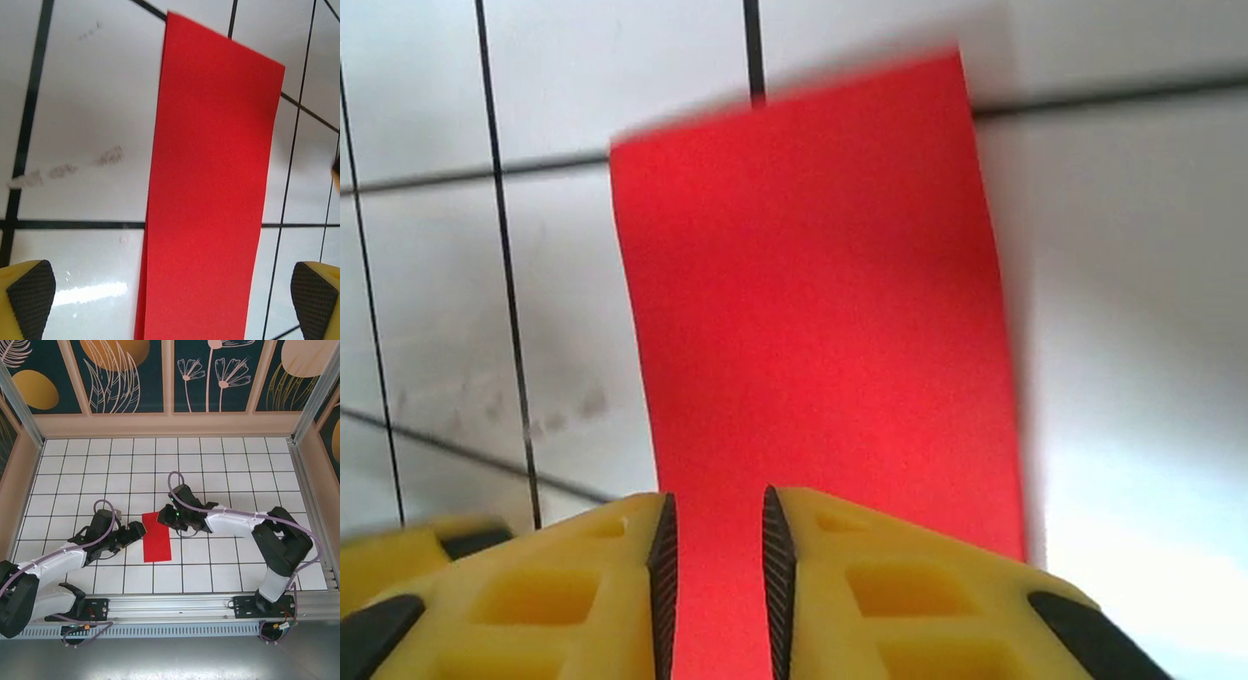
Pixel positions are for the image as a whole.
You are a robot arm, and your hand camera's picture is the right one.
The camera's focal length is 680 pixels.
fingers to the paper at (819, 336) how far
6.3 cm
